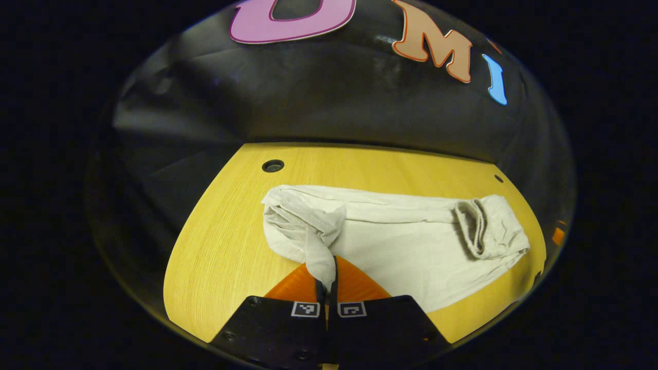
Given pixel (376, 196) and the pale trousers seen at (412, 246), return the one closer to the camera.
the pale trousers seen at (412, 246)
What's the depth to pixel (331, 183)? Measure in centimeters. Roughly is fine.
35cm
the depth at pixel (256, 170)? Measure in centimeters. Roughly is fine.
37cm
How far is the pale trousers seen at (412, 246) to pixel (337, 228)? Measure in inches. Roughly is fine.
5in
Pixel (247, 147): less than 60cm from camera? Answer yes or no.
yes
